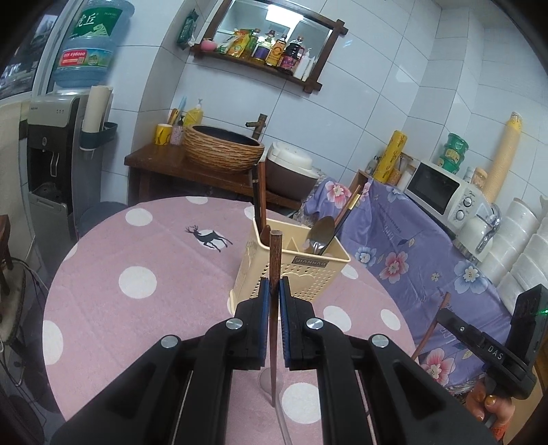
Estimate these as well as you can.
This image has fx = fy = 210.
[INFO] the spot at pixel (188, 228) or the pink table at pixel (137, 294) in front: The pink table at pixel (137, 294)
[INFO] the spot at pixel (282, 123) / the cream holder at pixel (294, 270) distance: 108 centimeters
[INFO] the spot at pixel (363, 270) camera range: 60 centimeters
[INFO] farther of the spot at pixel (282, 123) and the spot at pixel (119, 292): The spot at pixel (282, 123)
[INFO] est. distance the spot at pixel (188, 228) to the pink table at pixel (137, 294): 22 centimeters
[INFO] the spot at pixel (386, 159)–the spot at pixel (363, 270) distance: 85 centimeters
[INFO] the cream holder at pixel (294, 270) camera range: 27 centimeters
